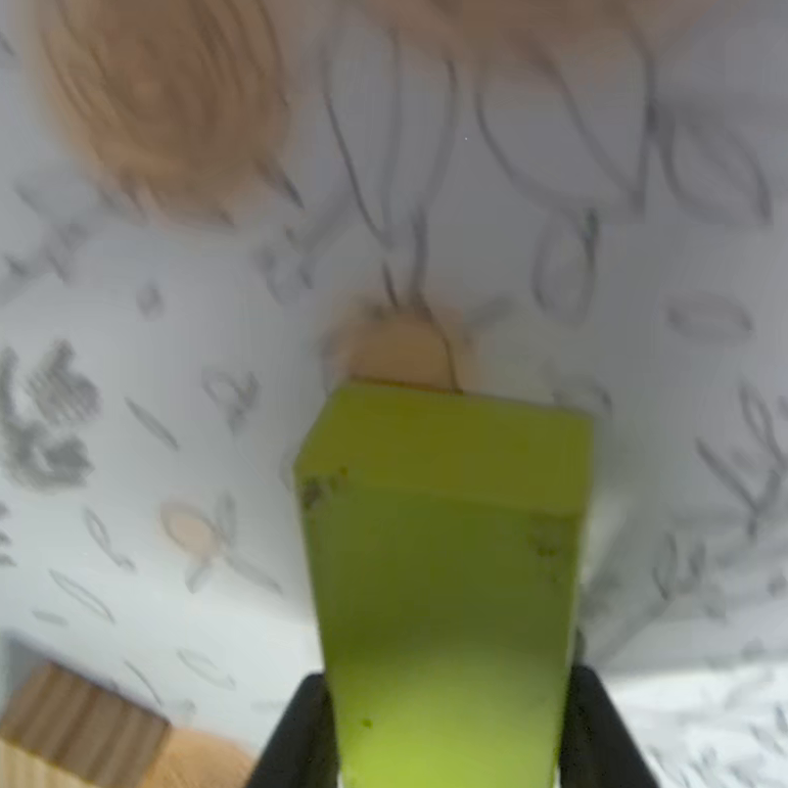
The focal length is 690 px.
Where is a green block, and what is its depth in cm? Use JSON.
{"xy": [447, 485], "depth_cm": 6.9}
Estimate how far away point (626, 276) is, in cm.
7.1
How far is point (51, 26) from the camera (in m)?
0.07
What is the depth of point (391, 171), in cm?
7.2
